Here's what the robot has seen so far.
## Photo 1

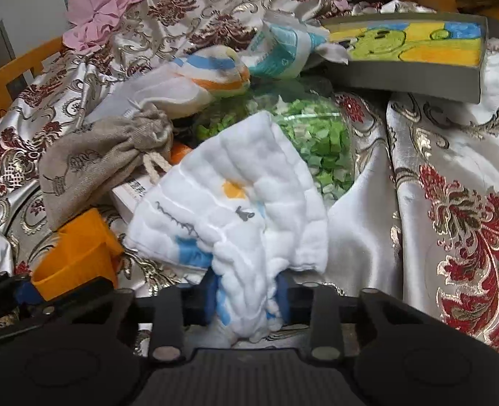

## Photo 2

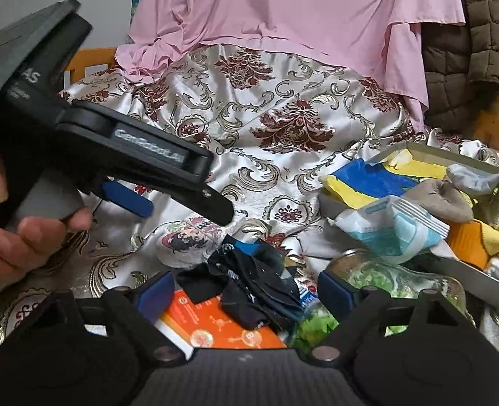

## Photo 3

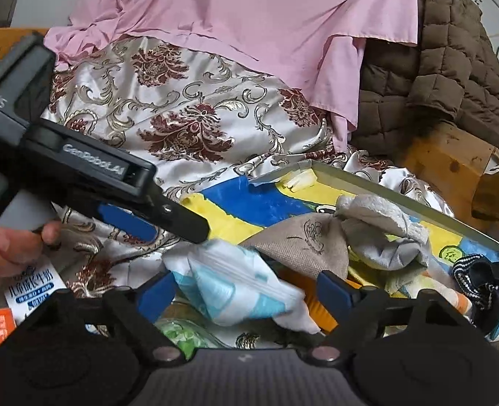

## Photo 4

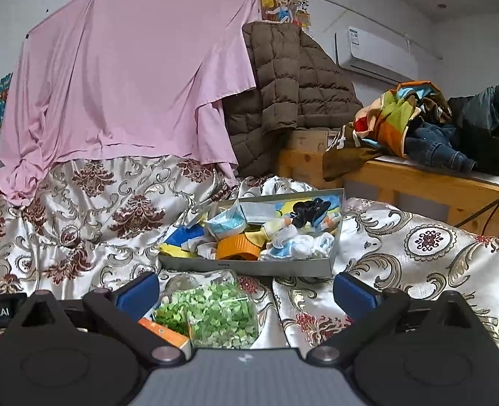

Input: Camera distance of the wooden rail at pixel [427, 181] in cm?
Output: ~45.7 cm
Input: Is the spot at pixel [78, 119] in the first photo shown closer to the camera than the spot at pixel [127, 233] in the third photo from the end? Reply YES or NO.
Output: NO
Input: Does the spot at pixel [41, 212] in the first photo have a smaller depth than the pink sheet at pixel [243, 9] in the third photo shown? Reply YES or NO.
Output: YES
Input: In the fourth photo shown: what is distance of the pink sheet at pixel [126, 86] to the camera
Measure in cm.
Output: ~107.7 cm
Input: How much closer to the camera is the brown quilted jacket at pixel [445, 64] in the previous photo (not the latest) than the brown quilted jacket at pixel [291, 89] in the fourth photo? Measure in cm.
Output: 41.7 cm
